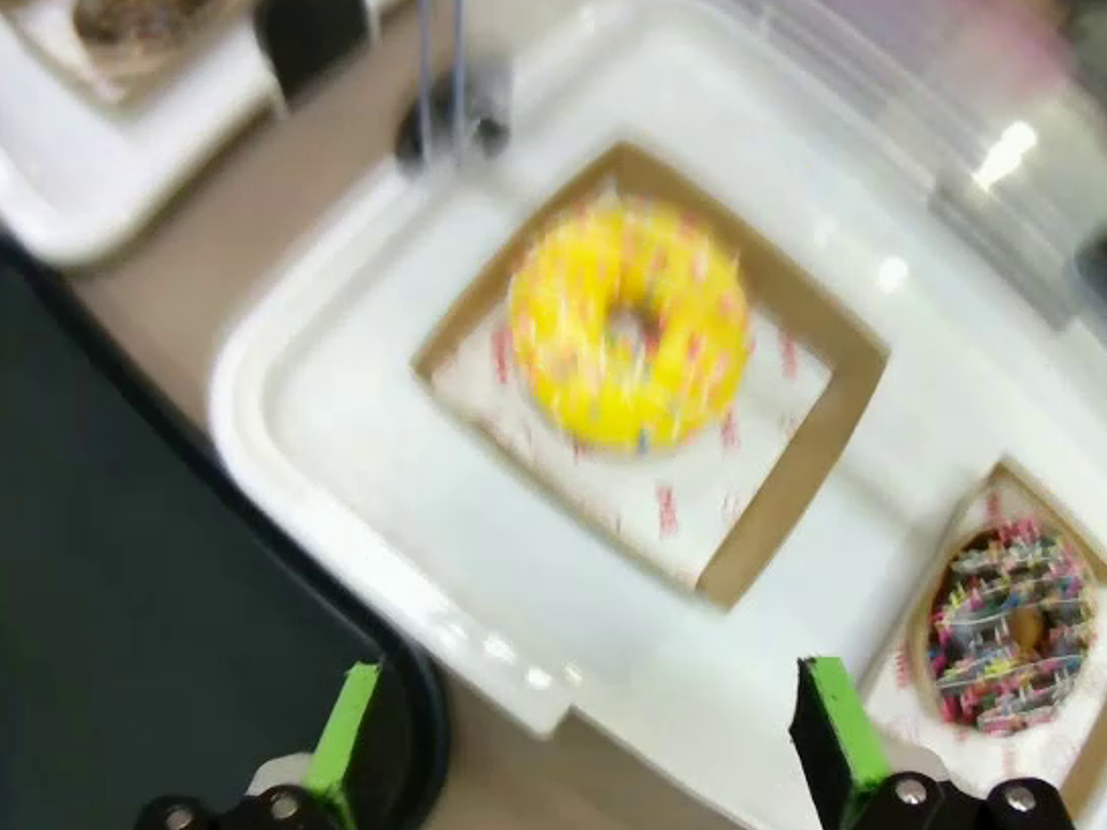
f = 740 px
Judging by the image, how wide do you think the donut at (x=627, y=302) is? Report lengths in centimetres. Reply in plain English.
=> The real width of the donut at (x=627, y=302) is roughly 8.9cm.
